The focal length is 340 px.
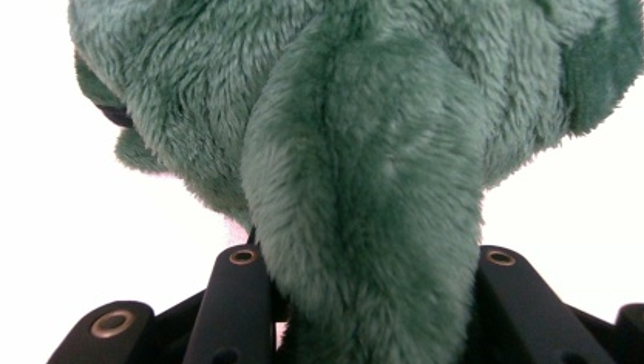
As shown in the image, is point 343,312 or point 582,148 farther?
point 582,148

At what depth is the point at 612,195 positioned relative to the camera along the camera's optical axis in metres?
0.139

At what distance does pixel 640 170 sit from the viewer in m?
0.139

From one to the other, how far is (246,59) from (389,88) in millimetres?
32

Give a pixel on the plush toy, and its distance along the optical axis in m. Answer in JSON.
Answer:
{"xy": [365, 151], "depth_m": 0.066}

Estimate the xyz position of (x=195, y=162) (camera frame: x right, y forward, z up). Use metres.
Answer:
(-0.031, 0.083, 0.005)

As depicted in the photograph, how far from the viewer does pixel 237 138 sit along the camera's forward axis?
0.081 meters

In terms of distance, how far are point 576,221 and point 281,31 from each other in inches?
5.56

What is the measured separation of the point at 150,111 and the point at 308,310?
5.7 centimetres

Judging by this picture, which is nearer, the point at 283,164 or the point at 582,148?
the point at 283,164

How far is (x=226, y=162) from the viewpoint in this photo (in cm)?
8.3

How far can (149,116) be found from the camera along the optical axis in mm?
78

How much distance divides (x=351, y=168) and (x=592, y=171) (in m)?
0.129

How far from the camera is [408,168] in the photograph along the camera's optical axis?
0.065 metres

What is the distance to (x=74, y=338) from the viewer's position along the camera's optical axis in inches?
2.23

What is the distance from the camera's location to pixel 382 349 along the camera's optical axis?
60mm

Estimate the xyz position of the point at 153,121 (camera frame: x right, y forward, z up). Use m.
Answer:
(-0.039, 0.078, 0.014)
